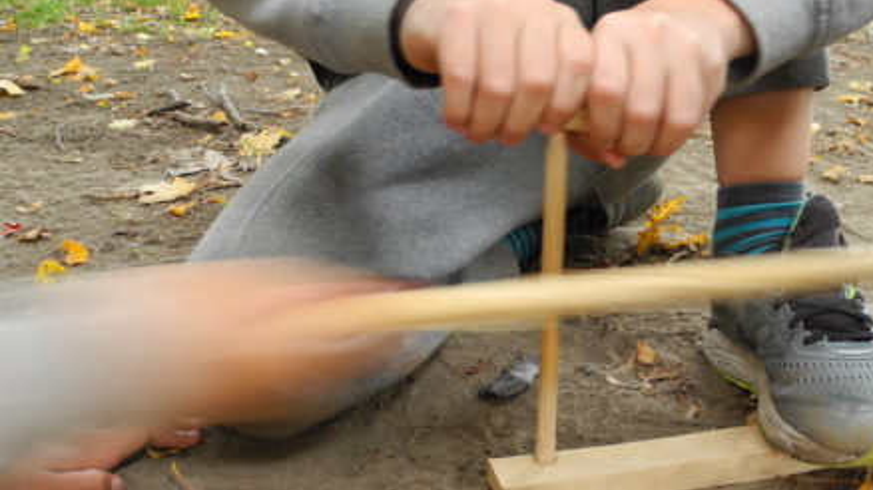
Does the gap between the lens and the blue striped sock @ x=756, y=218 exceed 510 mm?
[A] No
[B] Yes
B
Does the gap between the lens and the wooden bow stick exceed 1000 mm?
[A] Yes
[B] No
B
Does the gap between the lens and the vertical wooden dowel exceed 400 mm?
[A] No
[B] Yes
B
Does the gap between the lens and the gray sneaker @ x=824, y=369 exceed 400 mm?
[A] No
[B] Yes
B
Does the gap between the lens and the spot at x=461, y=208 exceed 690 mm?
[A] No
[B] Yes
B
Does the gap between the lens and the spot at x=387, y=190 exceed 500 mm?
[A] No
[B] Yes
B
